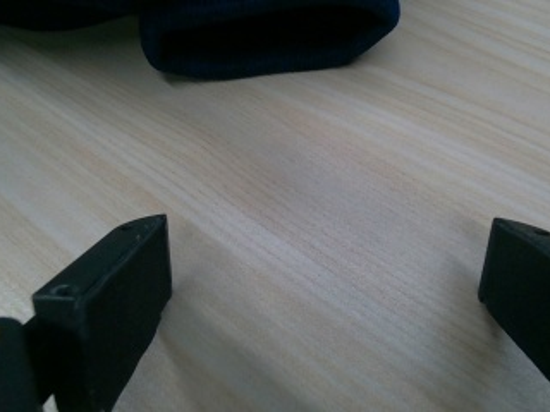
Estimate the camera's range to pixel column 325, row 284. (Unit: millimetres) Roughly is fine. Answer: 104 millimeters
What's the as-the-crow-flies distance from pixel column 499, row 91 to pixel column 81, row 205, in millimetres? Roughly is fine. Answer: 150 millimeters
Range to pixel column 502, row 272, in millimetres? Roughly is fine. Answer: 78 millimeters
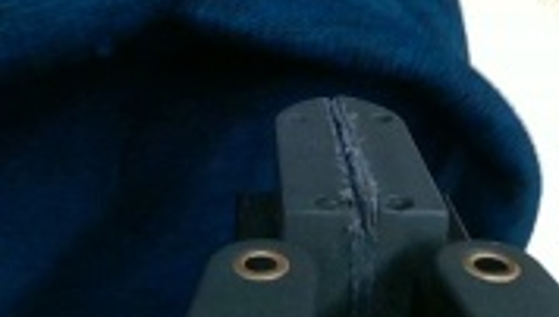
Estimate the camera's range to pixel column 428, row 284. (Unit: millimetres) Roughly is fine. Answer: 76 millimeters
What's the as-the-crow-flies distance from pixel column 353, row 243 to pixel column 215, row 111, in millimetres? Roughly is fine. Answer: 87 millimeters
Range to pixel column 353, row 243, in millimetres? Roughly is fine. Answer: 81 millimeters
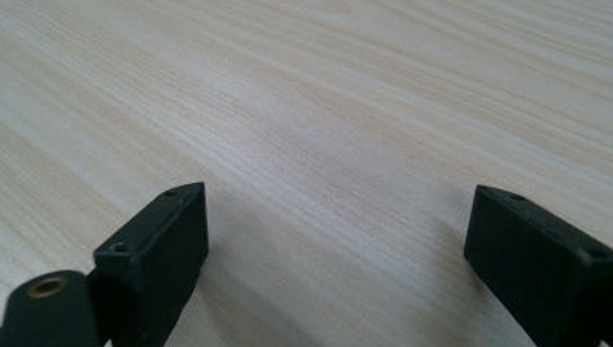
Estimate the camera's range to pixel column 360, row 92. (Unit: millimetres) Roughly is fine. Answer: 136 millimeters
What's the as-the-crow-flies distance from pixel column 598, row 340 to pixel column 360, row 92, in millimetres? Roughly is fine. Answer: 103 millimeters
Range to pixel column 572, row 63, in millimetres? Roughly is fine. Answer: 144 millimeters
